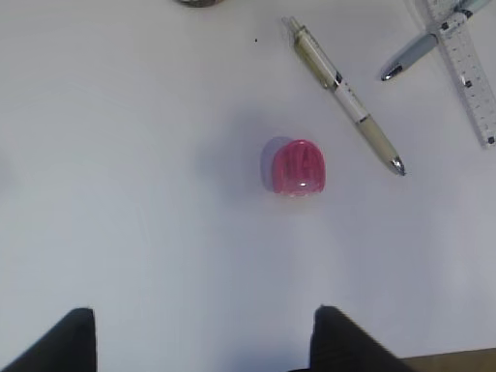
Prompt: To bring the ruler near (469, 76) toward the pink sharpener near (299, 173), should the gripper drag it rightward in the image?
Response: no

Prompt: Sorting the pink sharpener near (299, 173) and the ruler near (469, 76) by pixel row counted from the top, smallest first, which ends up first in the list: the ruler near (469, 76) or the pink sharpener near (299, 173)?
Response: the ruler

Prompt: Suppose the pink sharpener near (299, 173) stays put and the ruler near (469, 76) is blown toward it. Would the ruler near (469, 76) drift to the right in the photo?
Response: no

